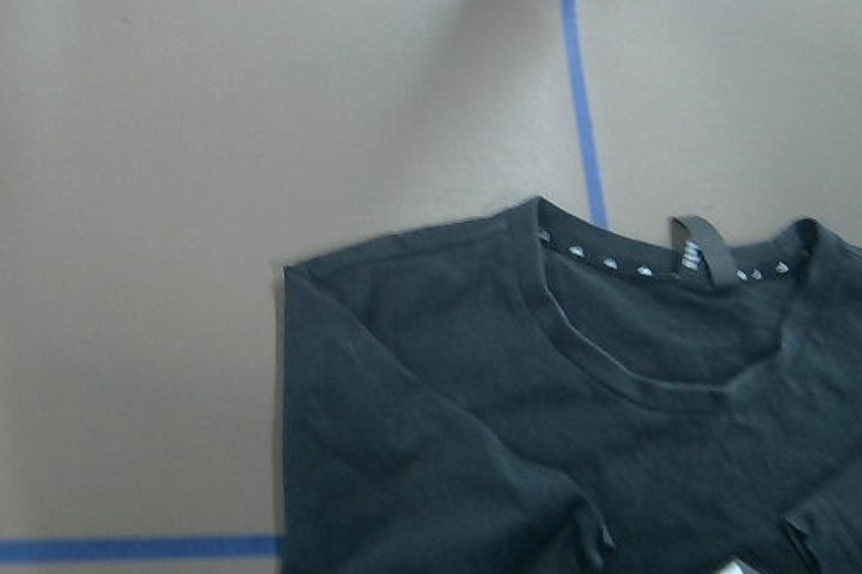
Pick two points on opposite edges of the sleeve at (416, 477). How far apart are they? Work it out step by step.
Real span: about 14.6 cm
Opposite edges: (283, 473), (572, 483)
Span in pixels = sqrt((572 - 283)^2 + (483 - 473)^2) = 289 px
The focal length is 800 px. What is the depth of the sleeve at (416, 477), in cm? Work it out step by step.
Distance from the camera = focal length * real span / span in pixels = 800 * 14.6 / 289 = 40.4 cm
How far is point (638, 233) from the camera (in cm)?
47.1
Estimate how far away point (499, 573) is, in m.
0.379
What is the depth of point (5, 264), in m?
0.395
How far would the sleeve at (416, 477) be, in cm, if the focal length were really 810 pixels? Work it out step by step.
Distance from the camera = focal length * real span / span in pixels = 810 * 14.6 / 289 = 40.9 cm
